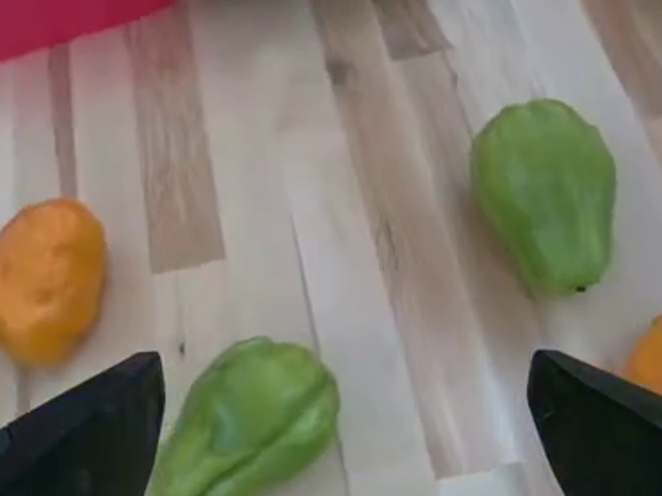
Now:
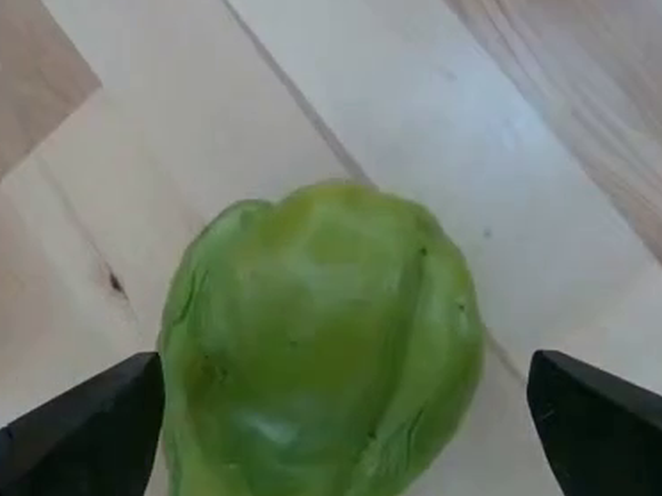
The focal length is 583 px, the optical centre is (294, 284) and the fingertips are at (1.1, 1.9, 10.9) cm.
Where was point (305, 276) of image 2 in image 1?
[273, 375]
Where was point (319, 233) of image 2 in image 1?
[286, 362]
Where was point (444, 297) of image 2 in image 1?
[322, 408]
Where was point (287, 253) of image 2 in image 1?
[271, 363]
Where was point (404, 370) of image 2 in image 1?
[292, 427]
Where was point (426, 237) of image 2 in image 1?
[325, 384]
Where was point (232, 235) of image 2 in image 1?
[251, 349]
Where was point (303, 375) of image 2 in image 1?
[253, 410]
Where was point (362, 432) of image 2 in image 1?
[265, 442]
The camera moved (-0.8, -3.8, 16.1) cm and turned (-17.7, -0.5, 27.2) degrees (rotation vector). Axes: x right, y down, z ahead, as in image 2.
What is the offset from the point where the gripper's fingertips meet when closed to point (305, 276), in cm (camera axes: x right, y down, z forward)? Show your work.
Match in image 1: (273, 375)
Lens distortion: small
Corrected for the turn = (273, 375) rotated by (17.7, 0.5, -27.2) degrees = (280, 199)
Shift in y = 199 - 276 = -77 px
Pixels from centre = 199 - 284 = -85 px
Depth = (focal length · move down - pixels from centre · move ahead) / shift = (583 · (-3.8) - (-85) · 16.1) / (-77) = (-2215.4 - (-1368.5)) / (-77) = -846.9 / (-77) = 11.0 cm
Right of the camera = (x - centre x) · depth / focal length = (305 - 294) · 11.0 / 583 = 0.2 cm
Down from the camera = (y - centre y) · depth / focal length = (276 - 284) · 11.0 / 583 = -0.2 cm
Offset = (right, down, depth) - fingertips = (0.2, -0.2, 11.0) - (1.1, 1.9, 10.9) = (-0.9, -2.1, 0.1) cm
Would the fingertips close on that exact spot? no
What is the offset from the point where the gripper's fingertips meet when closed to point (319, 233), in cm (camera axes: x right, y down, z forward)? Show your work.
Match in image 1: (286, 362)
Lens distortion: small
Corrected for the turn = (286, 362) rotated by (17.7, 0.5, -27.2) degrees = (285, 181)
Shift in y = 181 - 233 = -52 px
Pixels from centre = 181 - 284 = -103 px
Depth = (focal length · move down - pixels from centre · move ahead) / shift = (583 · (-3.8) - (-103) · 16.1) / (-52) = (-2215.4 - (-1658.3)) / (-52) = -557.1 / (-52) = 10.7 cm
Right of the camera = (x - centre x) · depth / focal length = (319 - 294) · 10.7 / 583 = 0.5 cm
Down from the camera = (y - centre y) · depth / focal length = (233 - 284) · 10.7 / 583 = -0.9 cm
Offset = (right, down, depth) - fingertips = (0.5, -0.9, 10.7) - (1.1, 1.9, 10.9) = (-0.6, -2.8, -0.2) cm
Would the fingertips close on that exact spot? no
